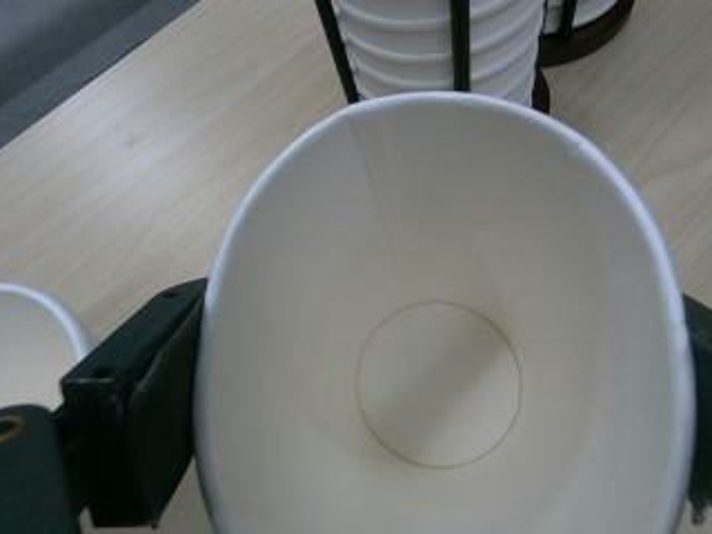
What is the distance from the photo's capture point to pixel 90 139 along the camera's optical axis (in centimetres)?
33.1

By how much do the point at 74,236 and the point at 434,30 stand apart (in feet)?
0.785

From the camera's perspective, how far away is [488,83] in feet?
0.639

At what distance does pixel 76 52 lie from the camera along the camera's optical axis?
5.307 ft

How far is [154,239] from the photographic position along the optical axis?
0.902 feet

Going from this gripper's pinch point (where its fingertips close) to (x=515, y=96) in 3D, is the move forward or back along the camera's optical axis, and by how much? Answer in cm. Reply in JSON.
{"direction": "forward", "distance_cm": 9.8}

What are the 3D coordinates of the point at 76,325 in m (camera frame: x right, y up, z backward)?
(-0.073, -0.015, -0.128)

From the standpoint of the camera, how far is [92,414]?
0.062m

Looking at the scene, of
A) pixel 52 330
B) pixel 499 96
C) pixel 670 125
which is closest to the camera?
pixel 52 330

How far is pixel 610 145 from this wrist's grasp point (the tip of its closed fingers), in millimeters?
176

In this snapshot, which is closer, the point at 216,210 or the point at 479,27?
the point at 479,27

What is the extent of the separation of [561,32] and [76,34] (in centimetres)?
188.6

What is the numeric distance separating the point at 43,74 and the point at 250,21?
1.634m

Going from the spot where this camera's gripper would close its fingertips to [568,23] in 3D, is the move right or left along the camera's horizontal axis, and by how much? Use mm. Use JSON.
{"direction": "right", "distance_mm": 98}

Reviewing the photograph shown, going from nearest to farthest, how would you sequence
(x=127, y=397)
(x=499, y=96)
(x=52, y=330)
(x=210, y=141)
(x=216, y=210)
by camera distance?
(x=127, y=397) → (x=52, y=330) → (x=499, y=96) → (x=216, y=210) → (x=210, y=141)

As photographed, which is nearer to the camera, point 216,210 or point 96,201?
point 216,210

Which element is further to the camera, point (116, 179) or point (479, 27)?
point (116, 179)

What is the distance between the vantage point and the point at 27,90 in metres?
1.584

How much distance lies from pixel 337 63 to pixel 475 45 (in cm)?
7.2

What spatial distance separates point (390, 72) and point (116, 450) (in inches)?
6.91

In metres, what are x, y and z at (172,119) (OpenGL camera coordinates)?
(-0.120, 0.097, -0.320)

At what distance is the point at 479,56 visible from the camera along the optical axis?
181 mm

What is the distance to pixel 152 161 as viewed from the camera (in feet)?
1.004

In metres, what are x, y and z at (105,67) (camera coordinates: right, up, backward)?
(-0.789, 0.630, -1.548)

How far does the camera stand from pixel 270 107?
0.302 meters

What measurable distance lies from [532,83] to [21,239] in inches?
12.08

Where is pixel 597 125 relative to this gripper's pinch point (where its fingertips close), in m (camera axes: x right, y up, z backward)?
(0.108, 0.079, -0.126)
